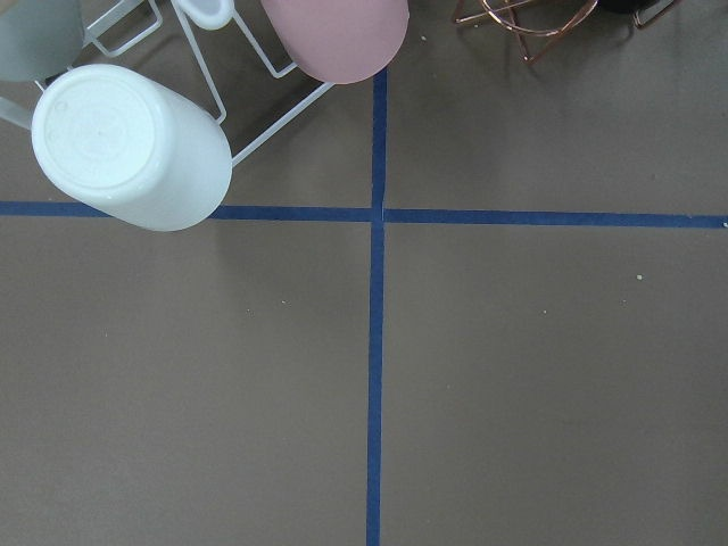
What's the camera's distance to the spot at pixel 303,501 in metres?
0.389m
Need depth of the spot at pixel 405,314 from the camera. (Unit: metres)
0.388m
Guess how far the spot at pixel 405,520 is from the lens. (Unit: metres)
0.394m
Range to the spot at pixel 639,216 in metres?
0.395m
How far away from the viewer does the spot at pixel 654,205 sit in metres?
0.395m
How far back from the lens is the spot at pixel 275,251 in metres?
0.381m
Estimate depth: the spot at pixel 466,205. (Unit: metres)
0.387m
